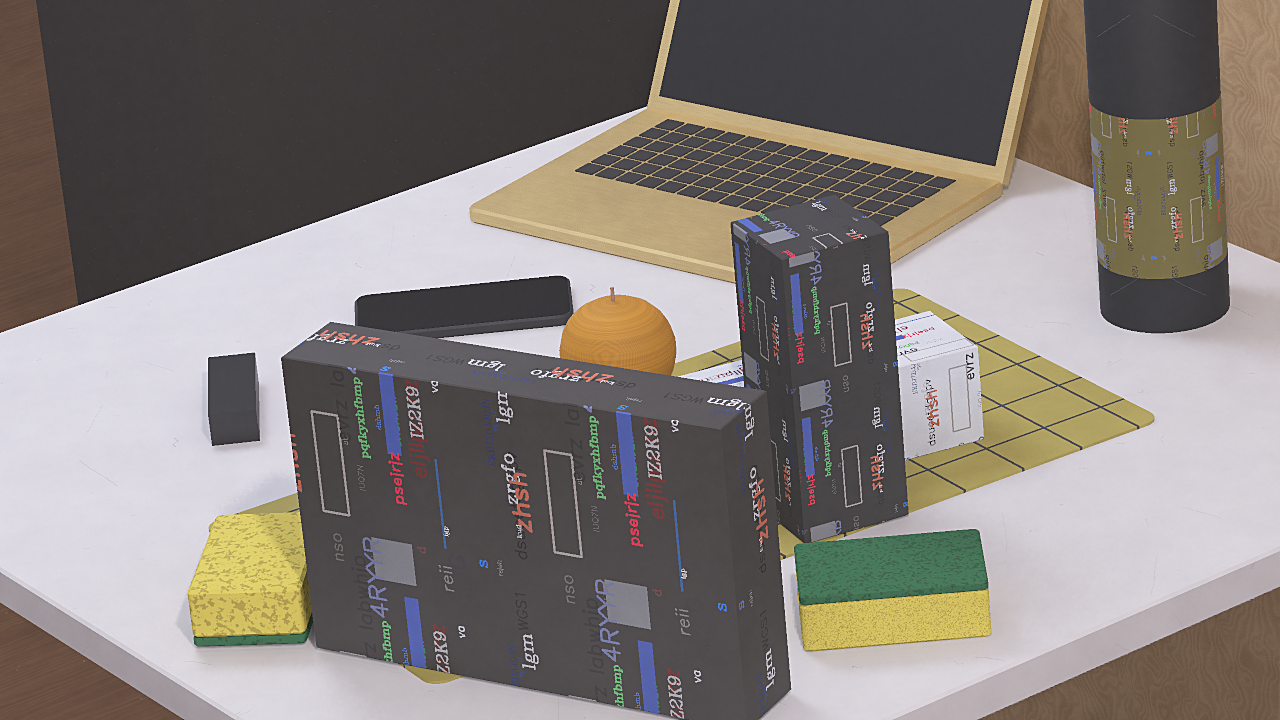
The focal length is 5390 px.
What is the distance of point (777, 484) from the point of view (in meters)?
3.393

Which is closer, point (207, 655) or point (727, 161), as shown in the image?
point (207, 655)

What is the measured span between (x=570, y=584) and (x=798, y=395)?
0.236 m

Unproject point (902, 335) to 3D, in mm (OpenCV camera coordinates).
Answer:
(170, -16, 3492)

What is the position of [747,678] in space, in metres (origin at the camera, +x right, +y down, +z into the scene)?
(0.063, 0.186, 3.149)

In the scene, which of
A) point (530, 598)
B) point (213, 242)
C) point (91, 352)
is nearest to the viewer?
point (530, 598)

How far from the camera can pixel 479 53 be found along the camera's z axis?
4779mm

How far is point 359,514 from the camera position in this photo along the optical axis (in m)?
3.242

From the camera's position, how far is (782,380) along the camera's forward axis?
3.343 meters

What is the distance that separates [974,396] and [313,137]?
1.335m

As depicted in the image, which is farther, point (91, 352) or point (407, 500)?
point (91, 352)

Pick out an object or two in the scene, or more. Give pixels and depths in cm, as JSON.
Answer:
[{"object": "box", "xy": [540, 521], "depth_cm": 317.3}, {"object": "laptop", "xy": [794, 128], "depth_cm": 397.2}]

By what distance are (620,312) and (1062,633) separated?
1.499 ft

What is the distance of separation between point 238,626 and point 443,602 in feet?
0.488

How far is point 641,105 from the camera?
16.097 ft

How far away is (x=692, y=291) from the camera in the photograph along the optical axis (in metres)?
3.759

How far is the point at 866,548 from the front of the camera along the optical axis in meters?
3.284

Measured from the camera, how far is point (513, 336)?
12.186 feet
